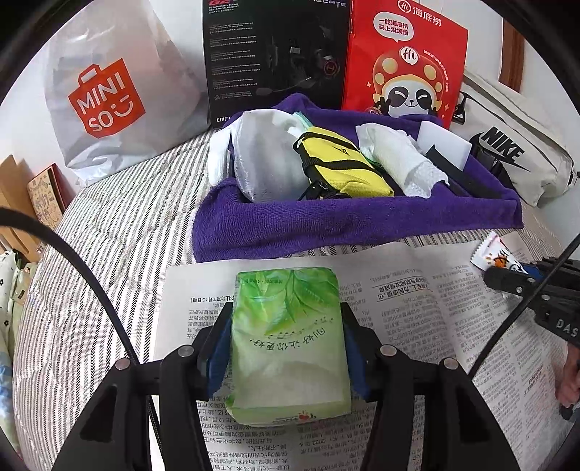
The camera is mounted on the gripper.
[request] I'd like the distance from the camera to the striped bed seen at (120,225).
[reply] around 17.4 centimeters
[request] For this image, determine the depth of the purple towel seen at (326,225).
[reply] around 13.6 centimeters
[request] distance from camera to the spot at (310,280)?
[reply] around 10.8 centimeters
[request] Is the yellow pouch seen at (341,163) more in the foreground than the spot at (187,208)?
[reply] yep
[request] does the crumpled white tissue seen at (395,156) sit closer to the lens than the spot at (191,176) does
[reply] yep
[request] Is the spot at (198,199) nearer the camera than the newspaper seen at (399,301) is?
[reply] nope
